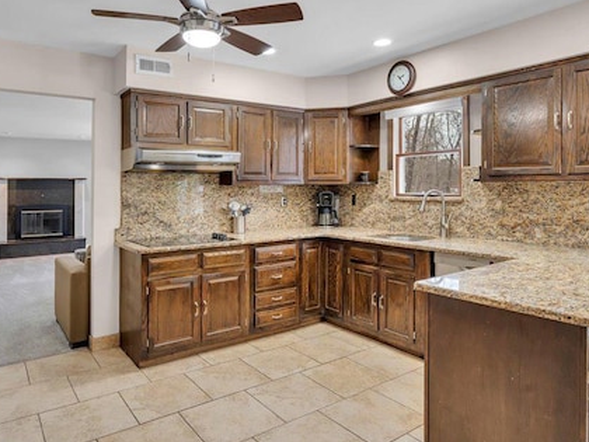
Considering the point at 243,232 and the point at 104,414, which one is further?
the point at 243,232

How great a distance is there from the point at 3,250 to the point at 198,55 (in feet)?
23.4

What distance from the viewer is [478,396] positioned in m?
1.90

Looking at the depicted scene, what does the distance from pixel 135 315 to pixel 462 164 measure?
309 cm

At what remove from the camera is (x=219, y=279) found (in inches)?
144

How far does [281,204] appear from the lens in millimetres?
4805

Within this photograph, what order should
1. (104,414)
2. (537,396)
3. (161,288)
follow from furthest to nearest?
(161,288), (104,414), (537,396)

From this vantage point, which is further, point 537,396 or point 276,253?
point 276,253

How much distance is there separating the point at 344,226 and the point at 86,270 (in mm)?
2711

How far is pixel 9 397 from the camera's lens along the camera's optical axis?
9.29ft

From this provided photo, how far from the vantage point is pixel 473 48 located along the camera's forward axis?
11.0ft

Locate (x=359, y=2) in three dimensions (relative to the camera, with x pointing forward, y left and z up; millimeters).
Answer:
(2740, -421, 1427)

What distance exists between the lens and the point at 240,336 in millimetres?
3847

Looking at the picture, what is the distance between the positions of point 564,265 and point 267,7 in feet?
7.01

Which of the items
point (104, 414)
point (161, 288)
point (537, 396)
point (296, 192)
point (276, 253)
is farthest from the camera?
point (296, 192)

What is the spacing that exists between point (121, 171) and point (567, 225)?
3594 millimetres

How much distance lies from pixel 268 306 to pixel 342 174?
1555 millimetres

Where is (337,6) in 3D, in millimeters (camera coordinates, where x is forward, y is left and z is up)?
(2804, -282, 1435)

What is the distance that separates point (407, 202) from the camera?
4.38 meters

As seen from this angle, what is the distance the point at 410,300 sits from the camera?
358 centimetres

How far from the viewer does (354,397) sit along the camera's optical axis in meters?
2.92

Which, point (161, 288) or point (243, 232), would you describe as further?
point (243, 232)

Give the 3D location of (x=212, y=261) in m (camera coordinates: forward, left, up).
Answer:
(3.61, 0.70, -0.34)
